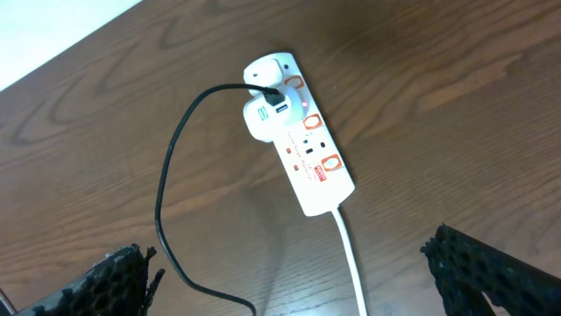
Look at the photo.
What depth does the camera see the white adapter @ x=264, y=118 at? Roughly is fine.
318 mm
What's the length of the vector from the surface at x=152, y=61 to the white adapter @ x=264, y=118? Roughly is fine.
241 mm
What's the camera depth reading for the surface at x=336, y=73? Roughly is fine.
360 mm
Where along the depth axis is the surface at x=288, y=34, counting from the camera? Roughly is fine.
382 mm
From where the camera sits, does the surface at x=152, y=61 lie nearer than the surface at x=398, y=110?
No
The surface at x=280, y=61 or the surface at x=72, y=185, which one's closer?
The surface at x=280, y=61
Let me know the depth of the surface at x=324, y=90. Roughly is fine.
362 mm
What's the length of the vector from the surface at x=398, y=110 to the surface at x=72, y=185? Roughly is fine.
500 mm
